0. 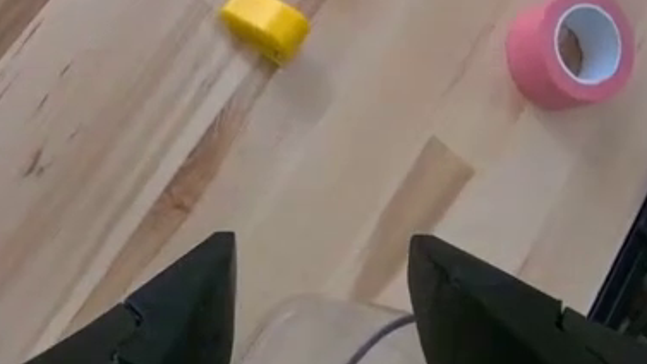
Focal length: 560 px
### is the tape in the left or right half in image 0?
right

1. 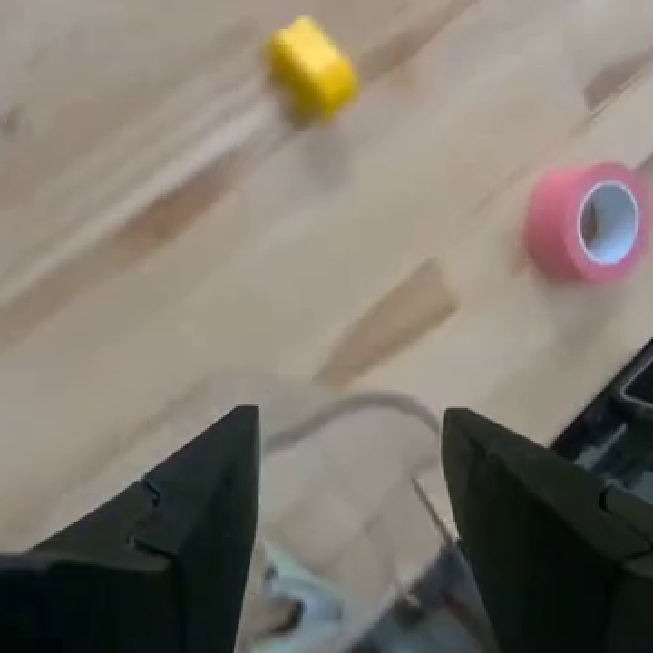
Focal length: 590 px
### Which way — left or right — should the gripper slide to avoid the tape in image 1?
left

